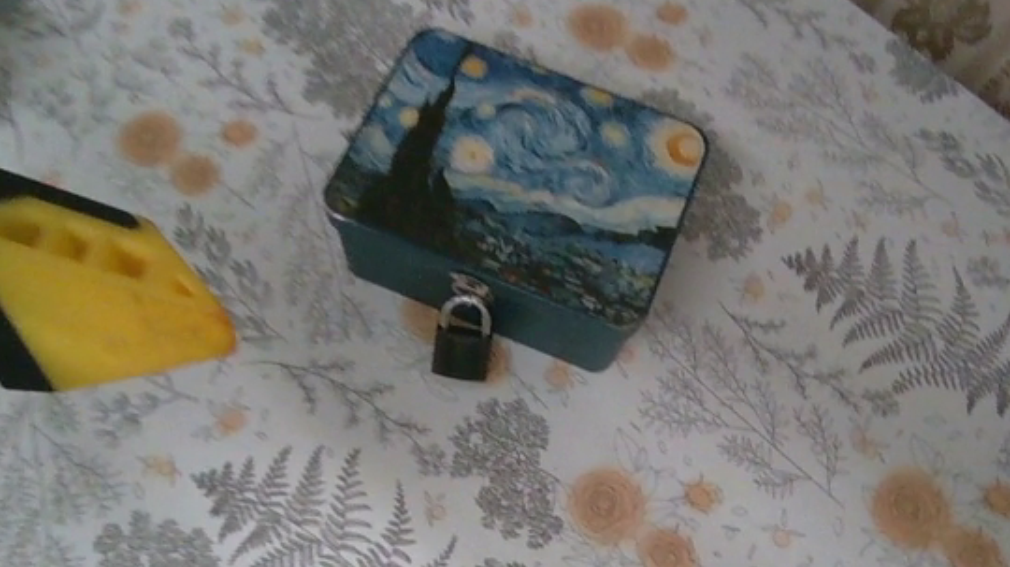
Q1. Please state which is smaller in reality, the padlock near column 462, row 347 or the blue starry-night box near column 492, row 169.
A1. The padlock.

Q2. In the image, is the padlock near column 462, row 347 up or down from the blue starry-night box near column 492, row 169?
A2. Down.

